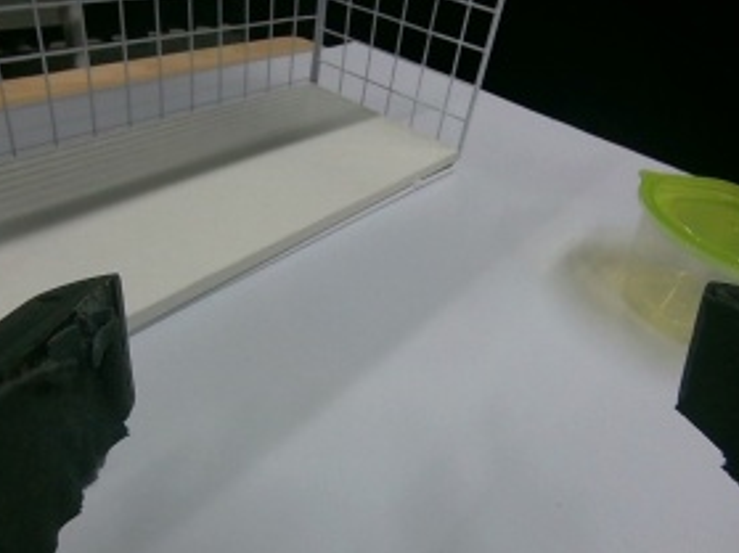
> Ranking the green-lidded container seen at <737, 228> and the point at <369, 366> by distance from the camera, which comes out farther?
Between the green-lidded container seen at <737, 228> and the point at <369, 366>, the more distant from the lens is the green-lidded container seen at <737, 228>.
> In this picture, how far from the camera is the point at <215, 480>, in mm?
In this image, the depth of the point at <215, 480> is roughly 206 mm.
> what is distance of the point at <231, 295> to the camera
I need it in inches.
Looking through the camera, the point at <231, 295> is about 11.3 in away.
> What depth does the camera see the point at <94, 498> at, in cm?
The point at <94, 498> lies at roughly 19.2 cm from the camera.
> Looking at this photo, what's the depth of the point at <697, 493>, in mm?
From the lens, the point at <697, 493> is about 241 mm away.
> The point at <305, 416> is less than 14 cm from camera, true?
No
